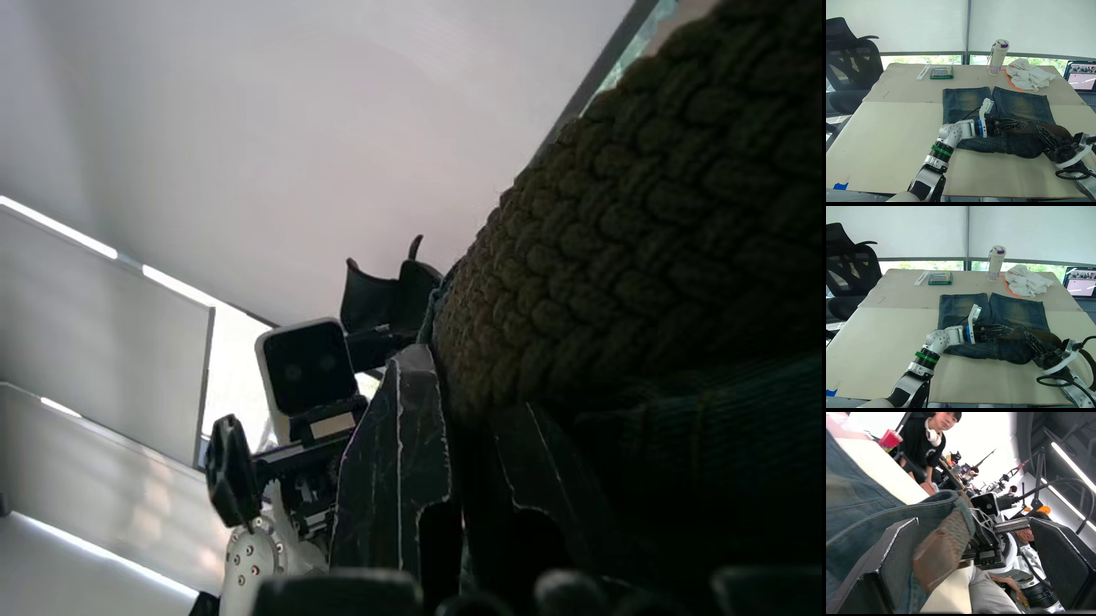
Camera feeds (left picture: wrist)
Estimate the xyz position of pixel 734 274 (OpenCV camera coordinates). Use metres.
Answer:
(0.039, -0.004, 0.061)

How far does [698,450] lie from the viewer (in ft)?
0.233

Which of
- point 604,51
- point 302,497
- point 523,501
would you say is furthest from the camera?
point 604,51

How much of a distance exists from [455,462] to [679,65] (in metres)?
0.059

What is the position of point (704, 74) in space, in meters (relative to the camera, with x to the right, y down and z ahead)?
(0.036, -0.029, 0.062)

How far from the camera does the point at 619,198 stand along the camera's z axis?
6.5 cm

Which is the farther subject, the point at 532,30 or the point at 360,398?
the point at 532,30

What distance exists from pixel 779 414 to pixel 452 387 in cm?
4.6

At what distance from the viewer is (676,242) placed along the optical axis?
6.2cm

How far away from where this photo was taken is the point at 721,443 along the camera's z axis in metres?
0.071

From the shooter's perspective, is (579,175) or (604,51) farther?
(604,51)

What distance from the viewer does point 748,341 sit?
0.216 ft

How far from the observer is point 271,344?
243mm

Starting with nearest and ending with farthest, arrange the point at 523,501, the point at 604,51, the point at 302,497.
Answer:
the point at 523,501, the point at 302,497, the point at 604,51

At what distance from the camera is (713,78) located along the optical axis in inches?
2.42

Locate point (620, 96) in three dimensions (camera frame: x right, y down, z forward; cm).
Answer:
(2.9, -2.9, 6.9)

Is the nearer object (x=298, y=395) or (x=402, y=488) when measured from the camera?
(x=402, y=488)

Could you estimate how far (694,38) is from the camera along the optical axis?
6.4 cm

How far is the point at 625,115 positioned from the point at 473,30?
3.000 feet

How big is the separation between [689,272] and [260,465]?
20.3 cm

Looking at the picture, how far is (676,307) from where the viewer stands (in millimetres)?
63

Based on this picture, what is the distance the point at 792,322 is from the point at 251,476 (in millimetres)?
204
